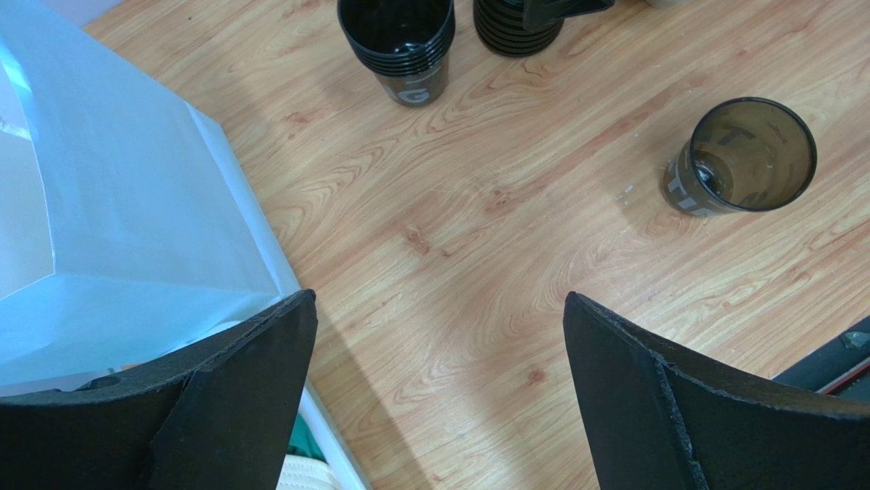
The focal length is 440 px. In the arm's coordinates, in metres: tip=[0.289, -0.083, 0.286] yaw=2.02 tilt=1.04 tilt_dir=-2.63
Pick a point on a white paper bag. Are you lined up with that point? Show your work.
White paper bag: at (143, 260)
Spot straight below the gripper: (471, 315)
Gap right in the image ≈ -0.158 m
Gap up in the image ≈ 0.023 m
Image right, in the arm's axes = (cos(yaw), sin(yaw)) = (cos(2.02), sin(2.02)) = (-0.434, 0.901)
Image up, in the arm's axes = (-sin(yaw), cos(yaw)) = (-0.901, -0.434)
Move = gap right × image right + gap up × image up = -0.158 × (-0.434, 0.901) + 0.023 × (-0.901, -0.434) = (0.048, -0.152) m
New position = tip + move = (0.289, -0.083) + (0.048, -0.152) = (0.337, -0.235) m
Distance to move = √(0.048² + (-0.152)²) = 0.159 m
Lined up (within 0.02 m)? 0.159 ≥ 0.02, so no
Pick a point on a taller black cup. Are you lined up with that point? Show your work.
Taller black cup: at (399, 31)
Spot straight below the gripper: (471, 315)
Gap right in the image ≈ -0.063 m
Gap up in the image ≈ 0.254 m
Image right, in the arm's axes = (cos(yaw), sin(yaw)) = (cos(2.02), sin(2.02)) = (-0.434, 0.901)
Image up, in the arm's axes = (-sin(yaw), cos(yaw)) = (-0.901, -0.434)
Move = gap right × image right + gap up × image up = -0.063 × (-0.434, 0.901) + 0.254 × (-0.901, -0.434) = (-0.202, -0.167) m
New position = tip + move = (0.289, -0.083) + (-0.202, -0.167) = (0.087, -0.250) m
Distance to move = √((-0.202)² + (-0.167)²) = 0.262 m
Lined up (within 0.02 m)? 0.262 ≥ 0.02, so no
